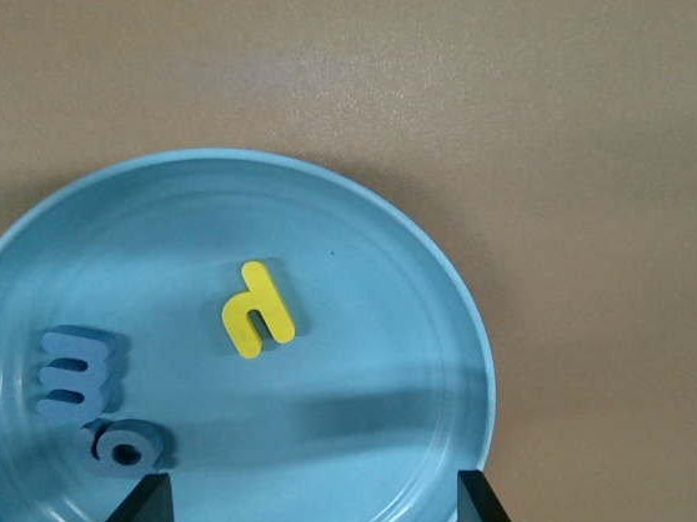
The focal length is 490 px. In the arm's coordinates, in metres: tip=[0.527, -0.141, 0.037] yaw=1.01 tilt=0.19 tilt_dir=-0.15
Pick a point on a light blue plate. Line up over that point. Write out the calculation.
Light blue plate: pixel (369, 376)
Spot straight below the gripper: (313, 417)
Offset right in the picture ≈ 0.023 m
Offset up in the picture ≈ 0.018 m
Picture right, in the arm's axes = (cos(yaw), sin(yaw)) = (cos(1.01), sin(1.01)) = (0.532, 0.847)
Picture up, in the arm's axes = (-sin(yaw), cos(yaw)) = (-0.847, 0.532)
Move = offset right × picture right + offset up × picture up = 0.023 × (0.532, 0.847) + 0.018 × (-0.847, 0.532) = (-0.003, 0.029) m
Goal = tip + move = (0.527, -0.141) + (-0.003, 0.029) = (0.524, -0.112) m
Distance to move = √((-0.003)² + 0.029²) = 0.029 m
Lined up to begin with (within 0.02 m)? 0.029 ≥ 0.02, so no
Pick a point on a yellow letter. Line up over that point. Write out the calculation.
Yellow letter: pixel (257, 309)
Spot straight below the gripper: (313, 417)
Offset right in the picture ≈ -0.020 m
Offset up in the picture ≈ 0.050 m
Picture right, in the arm's axes = (cos(yaw), sin(yaw)) = (cos(1.01), sin(1.01)) = (0.532, 0.847)
Picture up, in the arm's axes = (-sin(yaw), cos(yaw)) = (-0.847, 0.532)
Move = offset right × picture right + offset up × picture up = -0.020 × (0.532, 0.847) + 0.050 × (-0.847, 0.532) = (-0.053, 0.010) m
Goal = tip + move = (0.527, -0.141) + (-0.053, 0.010) = (0.474, -0.131) m
Distance to move = √((-0.053)² + 0.010²) = 0.054 m
Lined up to begin with (within 0.02 m)? 0.054 ≥ 0.02, so no
